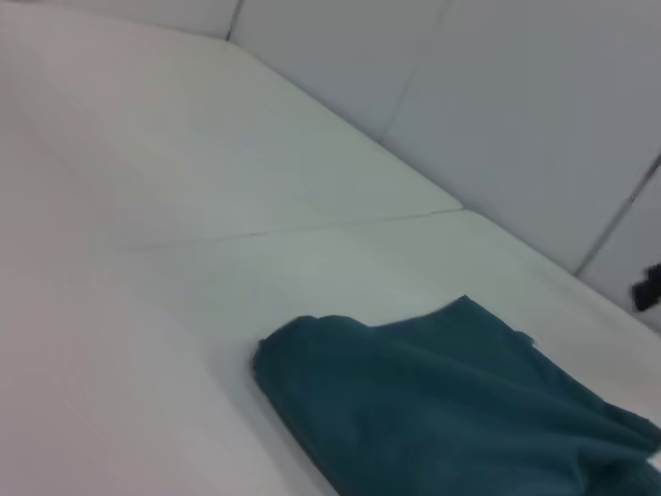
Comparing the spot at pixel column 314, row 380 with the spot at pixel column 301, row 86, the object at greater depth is the spot at pixel column 301, row 86.
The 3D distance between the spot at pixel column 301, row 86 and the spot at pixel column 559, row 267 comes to 540 mm.
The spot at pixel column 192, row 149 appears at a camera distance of 697 mm.
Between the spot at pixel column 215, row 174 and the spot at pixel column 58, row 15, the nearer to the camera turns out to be the spot at pixel column 215, row 174.
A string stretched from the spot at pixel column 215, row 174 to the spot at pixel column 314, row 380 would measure 307 mm.
